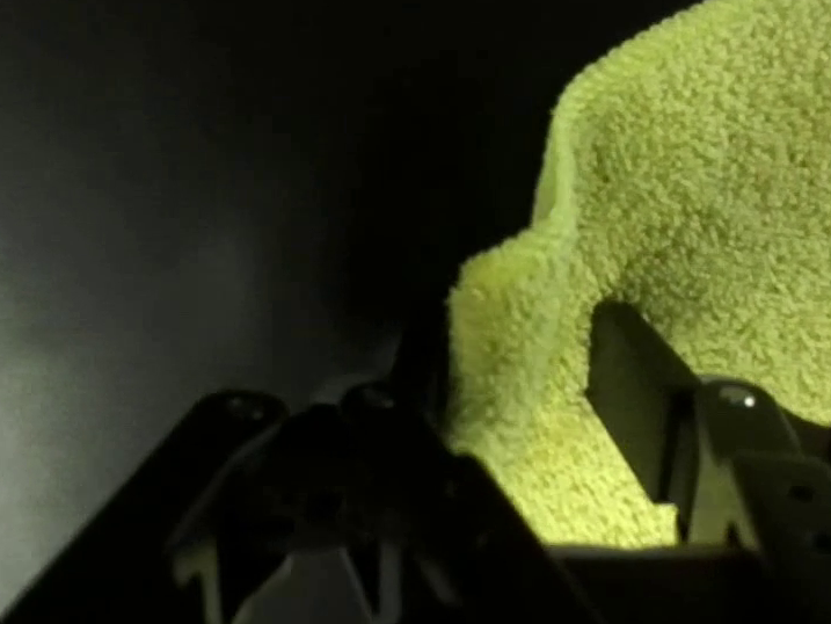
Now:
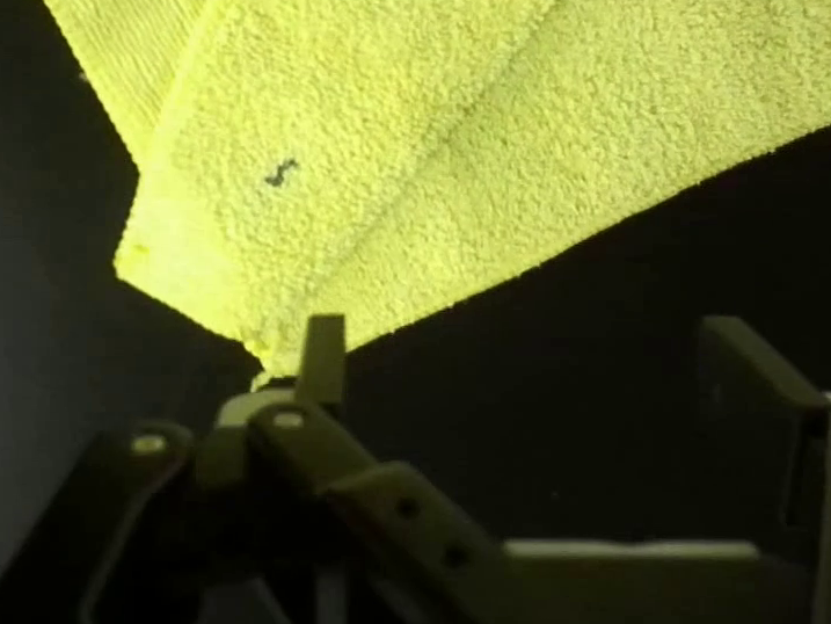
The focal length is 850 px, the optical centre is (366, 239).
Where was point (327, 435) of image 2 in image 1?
on the gripper
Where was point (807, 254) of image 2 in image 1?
out of view
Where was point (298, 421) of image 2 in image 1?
on the gripper
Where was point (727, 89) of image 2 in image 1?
out of view
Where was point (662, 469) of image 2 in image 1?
out of view
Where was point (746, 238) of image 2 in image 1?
out of view
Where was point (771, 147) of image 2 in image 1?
out of view
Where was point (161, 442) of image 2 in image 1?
on the gripper
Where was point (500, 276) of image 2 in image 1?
out of view
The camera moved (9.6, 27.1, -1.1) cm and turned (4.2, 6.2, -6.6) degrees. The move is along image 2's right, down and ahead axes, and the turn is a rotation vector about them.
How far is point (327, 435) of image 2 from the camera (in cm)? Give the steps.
Match in image 1: it moves with the camera, so can't triangulate
Depth ≈ 11.7 cm
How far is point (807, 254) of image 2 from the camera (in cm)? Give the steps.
Match in image 1: out of view, so can't triangulate
Depth ≈ 26.6 cm
